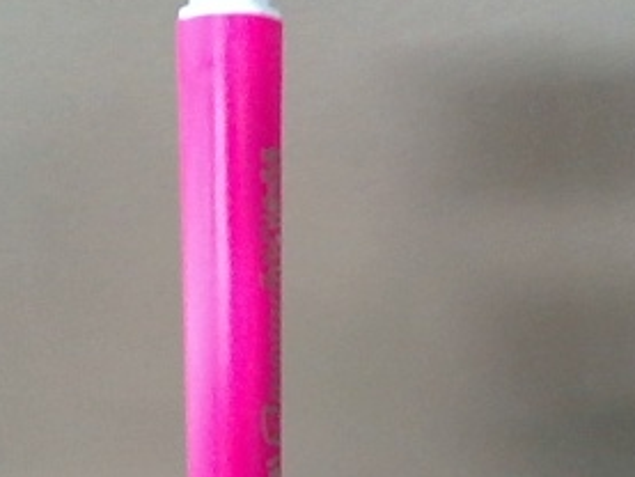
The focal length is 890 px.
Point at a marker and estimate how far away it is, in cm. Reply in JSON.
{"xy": [230, 33], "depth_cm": 12.1}
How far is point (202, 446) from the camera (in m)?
0.140
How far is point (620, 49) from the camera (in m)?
0.208
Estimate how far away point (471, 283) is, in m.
0.247
